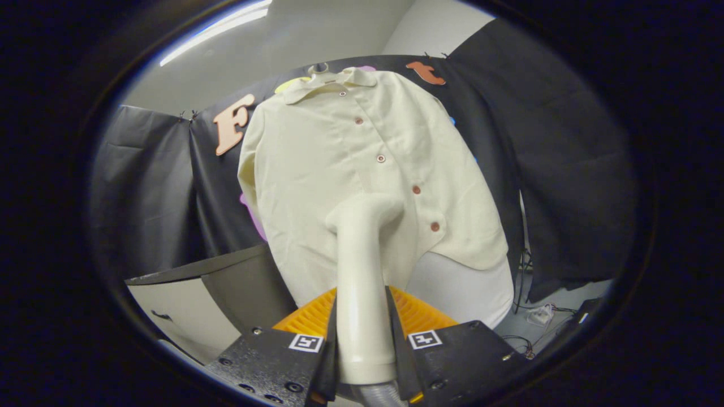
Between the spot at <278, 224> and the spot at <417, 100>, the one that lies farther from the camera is the spot at <417, 100>.
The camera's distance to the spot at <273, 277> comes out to 24.3 centimeters.
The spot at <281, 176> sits 28.7 centimeters from the camera.
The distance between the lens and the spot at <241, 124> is 62.8 centimeters.
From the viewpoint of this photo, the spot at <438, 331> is 6.4 centimeters away.
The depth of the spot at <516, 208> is 69.8 centimeters.
